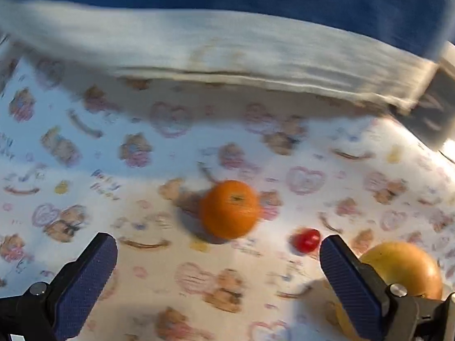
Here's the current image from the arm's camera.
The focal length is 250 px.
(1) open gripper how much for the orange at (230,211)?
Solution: 0.050 metres.
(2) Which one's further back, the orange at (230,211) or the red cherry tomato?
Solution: The red cherry tomato.
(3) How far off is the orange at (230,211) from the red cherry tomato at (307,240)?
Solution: 0.090 metres.
